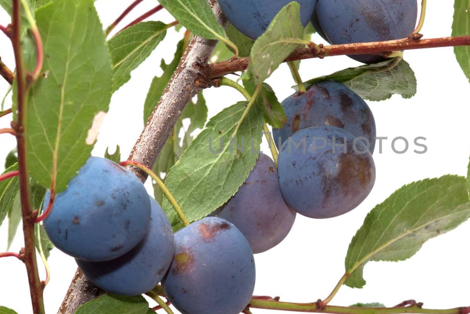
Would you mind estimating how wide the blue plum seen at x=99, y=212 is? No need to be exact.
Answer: 0.03 m.
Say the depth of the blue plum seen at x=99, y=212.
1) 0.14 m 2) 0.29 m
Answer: 2
